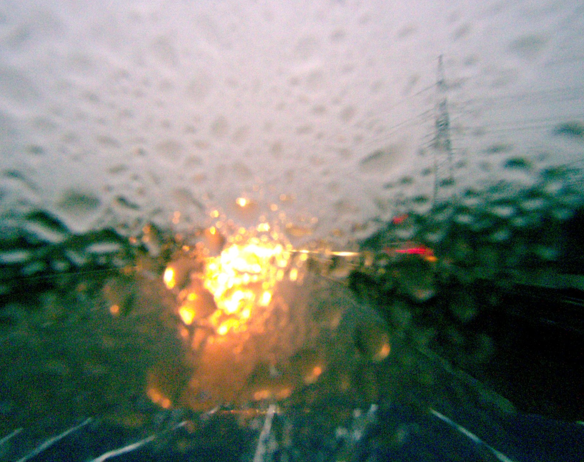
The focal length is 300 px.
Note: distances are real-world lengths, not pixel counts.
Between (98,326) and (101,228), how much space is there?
32934 millimetres

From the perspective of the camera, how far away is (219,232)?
60.5 feet

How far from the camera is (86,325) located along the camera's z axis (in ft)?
22.7

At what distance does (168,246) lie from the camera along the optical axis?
4885cm

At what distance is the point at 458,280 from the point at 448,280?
0.39m

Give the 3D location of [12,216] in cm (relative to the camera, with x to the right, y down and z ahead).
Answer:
(-3100, -150, 3172)

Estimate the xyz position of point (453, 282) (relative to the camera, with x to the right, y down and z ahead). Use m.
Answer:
(3.85, 1.26, 7.50)

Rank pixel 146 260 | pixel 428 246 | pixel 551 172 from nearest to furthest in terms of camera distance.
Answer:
1. pixel 428 246
2. pixel 146 260
3. pixel 551 172

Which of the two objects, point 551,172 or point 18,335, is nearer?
point 18,335

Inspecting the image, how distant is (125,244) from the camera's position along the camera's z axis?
3803cm

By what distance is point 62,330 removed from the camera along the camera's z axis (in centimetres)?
654

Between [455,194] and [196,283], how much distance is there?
5838 cm

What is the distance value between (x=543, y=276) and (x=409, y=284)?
3511 mm

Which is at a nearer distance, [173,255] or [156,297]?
[156,297]

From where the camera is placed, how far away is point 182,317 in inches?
295

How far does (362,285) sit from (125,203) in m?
34.1

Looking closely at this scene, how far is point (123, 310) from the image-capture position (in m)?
8.68

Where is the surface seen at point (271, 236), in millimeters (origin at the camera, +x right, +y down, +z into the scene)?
(-319, 93, 4415)

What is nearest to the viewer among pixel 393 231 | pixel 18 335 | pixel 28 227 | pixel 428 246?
pixel 18 335

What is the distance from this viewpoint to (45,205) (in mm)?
34556

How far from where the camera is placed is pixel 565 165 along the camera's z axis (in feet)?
190

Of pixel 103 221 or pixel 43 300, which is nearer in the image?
pixel 43 300

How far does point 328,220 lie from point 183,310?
613 centimetres
